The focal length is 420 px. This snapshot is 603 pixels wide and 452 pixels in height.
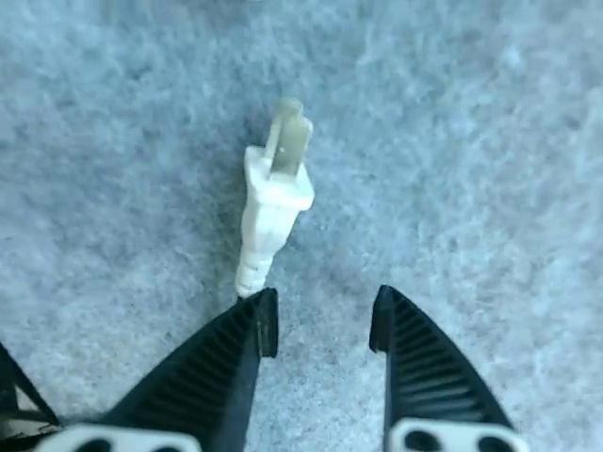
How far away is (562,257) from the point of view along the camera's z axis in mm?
123

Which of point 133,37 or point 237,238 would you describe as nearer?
point 133,37

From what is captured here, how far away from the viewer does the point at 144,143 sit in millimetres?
109

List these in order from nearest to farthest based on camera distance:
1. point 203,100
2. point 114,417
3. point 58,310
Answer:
1. point 114,417
2. point 203,100
3. point 58,310

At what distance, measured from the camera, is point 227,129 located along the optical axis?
107 millimetres

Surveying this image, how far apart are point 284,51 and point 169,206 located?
0.051 m

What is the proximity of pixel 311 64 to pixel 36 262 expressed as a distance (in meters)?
0.096

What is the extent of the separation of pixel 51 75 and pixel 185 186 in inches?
1.57

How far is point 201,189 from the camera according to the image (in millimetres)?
114

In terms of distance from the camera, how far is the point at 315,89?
10.4cm

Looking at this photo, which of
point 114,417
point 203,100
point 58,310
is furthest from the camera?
point 58,310

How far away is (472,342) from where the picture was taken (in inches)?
5.34

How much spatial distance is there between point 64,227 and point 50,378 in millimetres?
58

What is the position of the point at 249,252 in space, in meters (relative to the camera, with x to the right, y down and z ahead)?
(-0.017, 0.007, 0.116)

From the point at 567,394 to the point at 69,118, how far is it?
0.174 m

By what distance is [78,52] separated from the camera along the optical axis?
9.9 cm

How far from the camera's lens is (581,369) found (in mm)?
141

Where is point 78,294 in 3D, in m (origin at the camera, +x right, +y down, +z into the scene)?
(-0.069, 0.020, 0.127)

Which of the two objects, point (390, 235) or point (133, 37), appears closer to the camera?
point (133, 37)

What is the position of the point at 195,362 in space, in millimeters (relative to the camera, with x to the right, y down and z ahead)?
(-26, 30, 95)

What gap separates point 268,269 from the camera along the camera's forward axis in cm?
12.4

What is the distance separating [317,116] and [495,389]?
11.0 cm

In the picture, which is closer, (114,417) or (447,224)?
(114,417)
